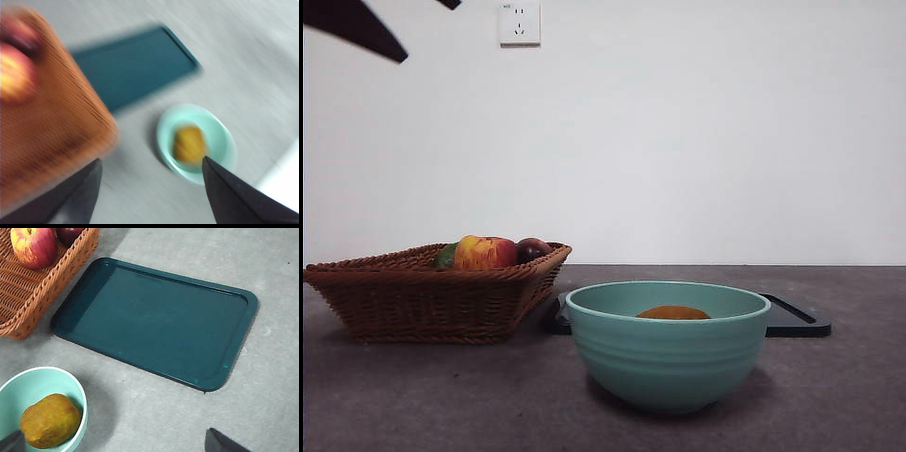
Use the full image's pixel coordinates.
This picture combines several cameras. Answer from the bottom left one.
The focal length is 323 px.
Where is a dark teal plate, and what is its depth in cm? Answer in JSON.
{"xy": [159, 319], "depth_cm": 45.7}
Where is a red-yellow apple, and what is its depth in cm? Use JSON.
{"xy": [33, 243], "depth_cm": 49.1}
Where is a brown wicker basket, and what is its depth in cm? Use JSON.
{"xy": [1, 284], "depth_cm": 55.0}
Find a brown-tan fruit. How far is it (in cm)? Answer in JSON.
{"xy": [50, 419], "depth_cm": 36.6}
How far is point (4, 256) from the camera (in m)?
0.579
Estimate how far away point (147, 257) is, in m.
0.529
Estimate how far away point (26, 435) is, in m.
0.367
